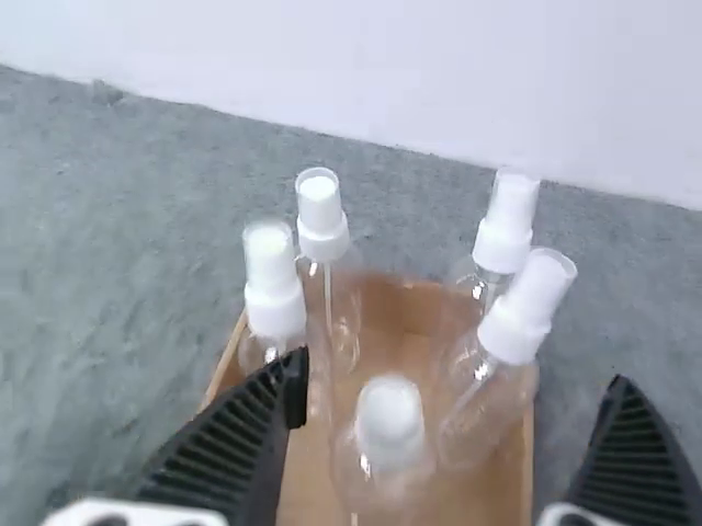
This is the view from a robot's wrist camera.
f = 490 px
> Which is further into the scene, point column 314, row 504 or point column 138, row 220? Reply in plain English.
Seen from the camera, of point column 314, row 504 and point column 138, row 220 the further one is point column 138, row 220.
> Next, the distance between the cardboard box located at column 225, row 367 and point column 572, row 434. Answer in millimeters. A rough figure will do. Reply in plain English.
The direct distance between the cardboard box located at column 225, row 367 and point column 572, row 434 works out to 191 millimetres.
> What's the range from the camera to the cardboard box located at column 225, row 367? Answer in millimeters. A rough figure will do. Reply in plain English.
The depth at the cardboard box located at column 225, row 367 is 261 millimetres.
> Find the depth of point column 30, row 415. Answer in millimeters. A rough figure will do. Reply in plain English.
Point column 30, row 415 is at a depth of 280 millimetres.
> Where along the depth axis is point column 172, row 413, counting from the camera? Answer in millimeters. A rough figure will do. Reply in plain English.
Relative to the camera, point column 172, row 413 sits at a depth of 283 millimetres.
> Guess how far point column 572, row 434 is from the lens. Answer in millimeters. A rough figure will do. Reply in plain English.
Seen from the camera, point column 572, row 434 lies at a depth of 272 millimetres.
> Point column 173, row 281 — depth? Answer in millimeters. A rough figure will do. Reply in plain English.
Point column 173, row 281 has a depth from the camera of 355 millimetres.
